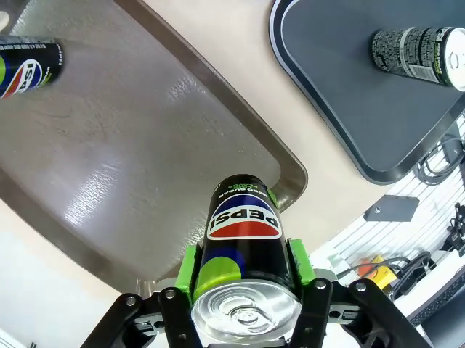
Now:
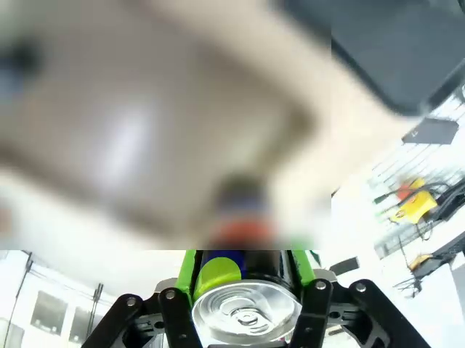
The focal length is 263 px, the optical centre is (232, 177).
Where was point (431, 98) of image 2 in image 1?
[402, 166]
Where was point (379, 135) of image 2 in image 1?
[353, 201]
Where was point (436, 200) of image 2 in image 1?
[395, 274]
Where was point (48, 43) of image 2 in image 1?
[71, 56]
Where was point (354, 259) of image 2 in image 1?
hidden
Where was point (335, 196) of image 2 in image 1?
hidden
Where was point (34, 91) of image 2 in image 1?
[38, 101]
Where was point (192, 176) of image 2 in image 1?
[173, 227]
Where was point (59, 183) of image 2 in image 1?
[30, 210]
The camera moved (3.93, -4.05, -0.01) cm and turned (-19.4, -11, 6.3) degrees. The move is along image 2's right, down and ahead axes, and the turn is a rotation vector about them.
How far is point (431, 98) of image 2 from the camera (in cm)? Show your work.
Same point in image 1: (402, 166)
Lens distortion: too large to triangulate
Depth by eye ~ 22.4 cm
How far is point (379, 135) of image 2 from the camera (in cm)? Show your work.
Same point in image 1: (353, 201)
Lens distortion: too large to triangulate
Depth by eye ~ 26.7 cm
